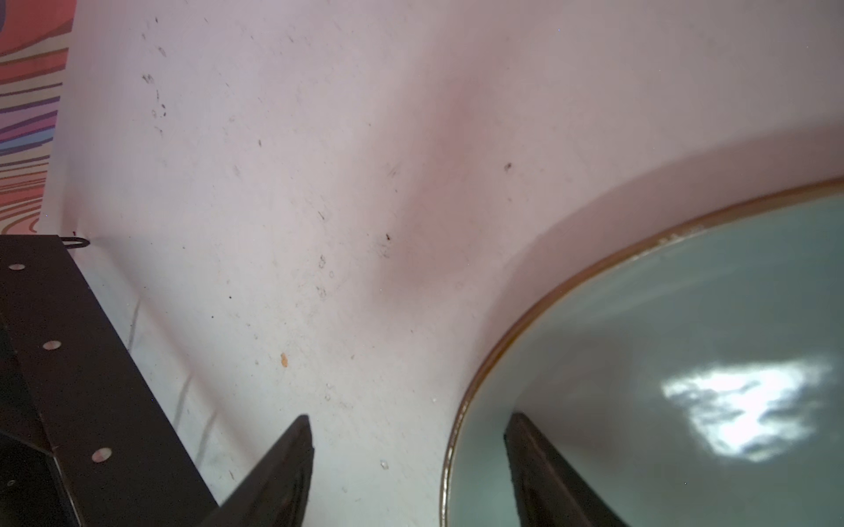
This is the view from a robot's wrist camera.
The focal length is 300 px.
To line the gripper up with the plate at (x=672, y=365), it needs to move 2.8 in to the right.
